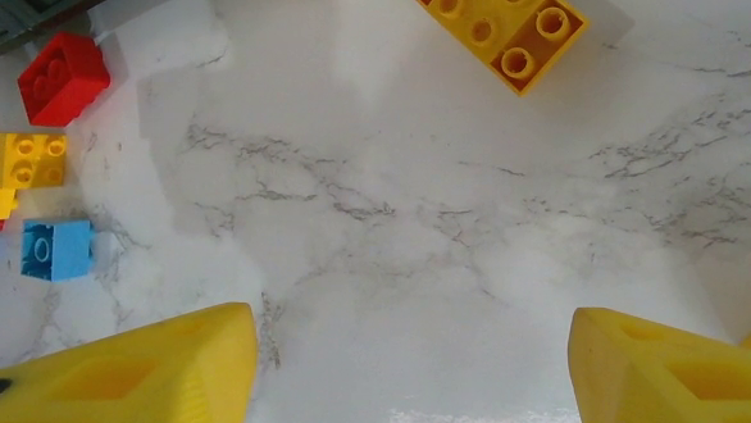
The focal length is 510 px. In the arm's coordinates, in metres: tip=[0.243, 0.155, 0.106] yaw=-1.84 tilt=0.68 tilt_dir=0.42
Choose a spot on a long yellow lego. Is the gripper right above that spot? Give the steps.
Long yellow lego: pixel (32, 164)
Where the gripper would land: (537, 259)
Error right in the image: about -0.283 m
Error up in the image: about 0.035 m
Image right, in the arm's axes = (cos(yaw), sin(yaw)) = (cos(-1.84), sin(-1.84)) = (-0.266, -0.964)
Image up, in the arm's axes = (-sin(yaw), cos(yaw)) = (0.964, -0.266)
Move = error right * image right + error up * image up = -0.283 * (-0.266, -0.964) + 0.035 * (0.964, -0.266) = (0.109, 0.264) m
Goal = tip + move = (0.243, 0.155) + (0.109, 0.264) = (0.352, 0.419) m
Distance to move = sqrt(0.109^2 + 0.264^2) = 0.286 m
Lined up (within 0.02 m)? 0.286 >= 0.02, so no
